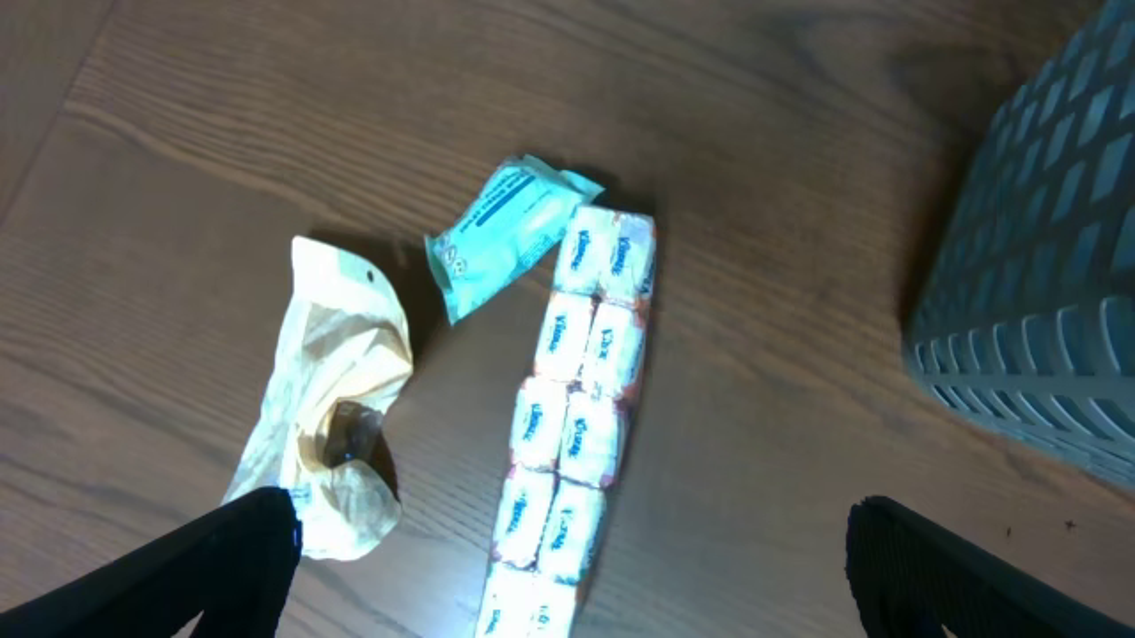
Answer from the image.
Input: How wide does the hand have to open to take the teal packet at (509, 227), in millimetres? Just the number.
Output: 58
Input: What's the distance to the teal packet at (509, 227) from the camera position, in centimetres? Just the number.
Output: 37.8
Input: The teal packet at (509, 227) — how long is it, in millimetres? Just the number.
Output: 114
